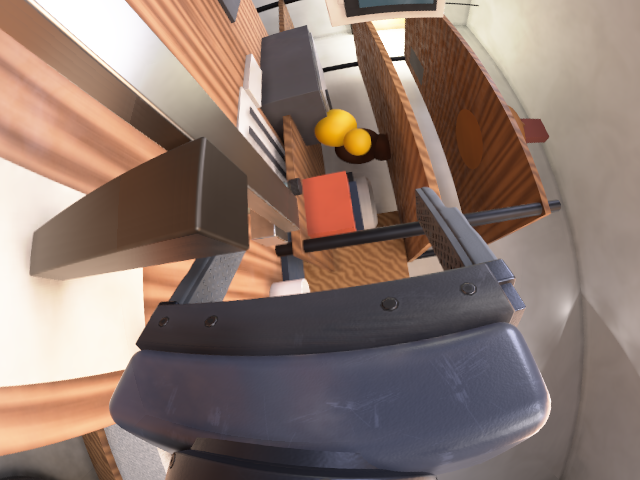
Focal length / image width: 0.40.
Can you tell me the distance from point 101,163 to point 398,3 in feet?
3.270

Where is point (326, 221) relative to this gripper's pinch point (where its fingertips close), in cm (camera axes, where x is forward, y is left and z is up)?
(71.0, -1.9, 5.0)

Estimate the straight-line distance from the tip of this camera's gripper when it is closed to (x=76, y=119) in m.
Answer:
0.311

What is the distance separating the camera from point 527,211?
0.648 metres

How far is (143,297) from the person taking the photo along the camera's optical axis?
0.275m

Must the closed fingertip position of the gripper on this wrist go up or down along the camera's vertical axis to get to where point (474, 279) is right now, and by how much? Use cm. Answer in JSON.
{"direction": "down", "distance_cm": 2.3}

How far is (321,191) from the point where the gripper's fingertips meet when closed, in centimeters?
75.2

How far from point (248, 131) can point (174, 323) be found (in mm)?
721

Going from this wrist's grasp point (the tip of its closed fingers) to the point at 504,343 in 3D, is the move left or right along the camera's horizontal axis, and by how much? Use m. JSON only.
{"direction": "right", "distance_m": 0.035}

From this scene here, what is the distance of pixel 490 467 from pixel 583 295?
1.474m

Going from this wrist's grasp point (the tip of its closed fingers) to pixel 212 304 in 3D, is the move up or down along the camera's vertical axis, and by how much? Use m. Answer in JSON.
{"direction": "down", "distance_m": 0.033}

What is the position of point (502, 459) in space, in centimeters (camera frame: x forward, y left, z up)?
(107.7, -137.5, -165.4)

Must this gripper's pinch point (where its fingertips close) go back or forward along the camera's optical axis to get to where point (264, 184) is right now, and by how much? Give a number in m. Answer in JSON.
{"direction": "forward", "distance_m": 0.036}

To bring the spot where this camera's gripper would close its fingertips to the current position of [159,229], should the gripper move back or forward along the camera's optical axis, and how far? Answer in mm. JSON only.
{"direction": "back", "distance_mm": 72}

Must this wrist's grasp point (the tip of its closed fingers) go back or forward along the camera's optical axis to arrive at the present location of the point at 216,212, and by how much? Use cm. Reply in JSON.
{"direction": "back", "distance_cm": 6.4}

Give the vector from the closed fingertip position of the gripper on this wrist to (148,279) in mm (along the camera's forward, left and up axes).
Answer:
(134, 233, -65)

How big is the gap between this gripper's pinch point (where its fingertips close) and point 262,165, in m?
0.076

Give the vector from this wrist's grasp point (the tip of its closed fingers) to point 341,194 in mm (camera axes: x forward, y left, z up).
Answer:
(718, -71, 143)

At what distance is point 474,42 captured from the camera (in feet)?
5.861

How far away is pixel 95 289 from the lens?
0.194 metres
